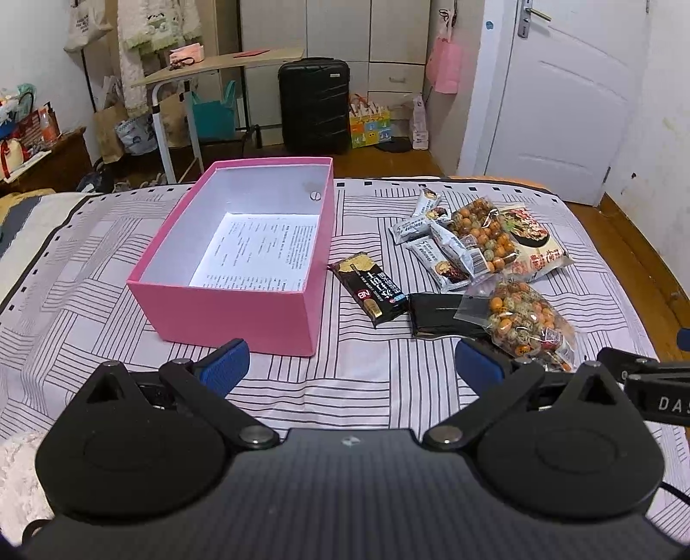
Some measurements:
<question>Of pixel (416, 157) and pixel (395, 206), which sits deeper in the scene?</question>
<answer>Pixel (416, 157)</answer>
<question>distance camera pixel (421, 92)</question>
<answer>173.0 cm</answer>
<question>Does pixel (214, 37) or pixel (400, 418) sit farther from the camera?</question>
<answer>Pixel (214, 37)</answer>
